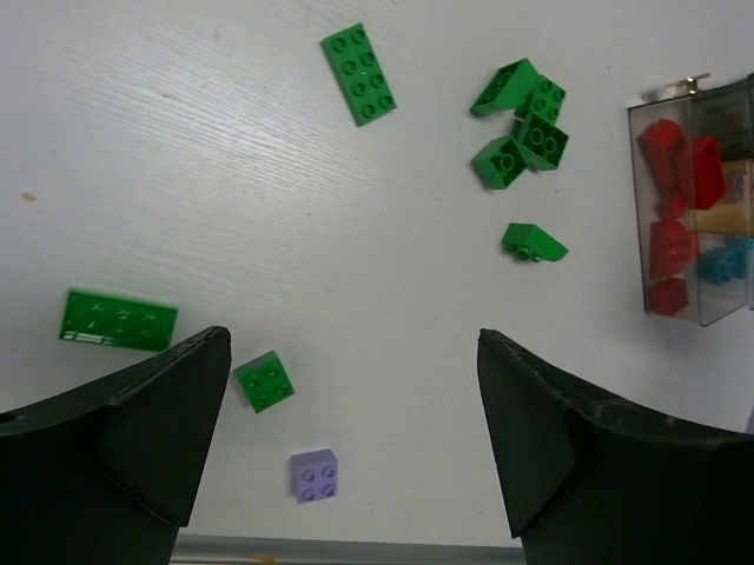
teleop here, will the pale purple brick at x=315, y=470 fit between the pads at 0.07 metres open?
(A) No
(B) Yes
B
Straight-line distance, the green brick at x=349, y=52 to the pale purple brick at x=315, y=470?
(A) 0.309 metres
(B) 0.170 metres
A
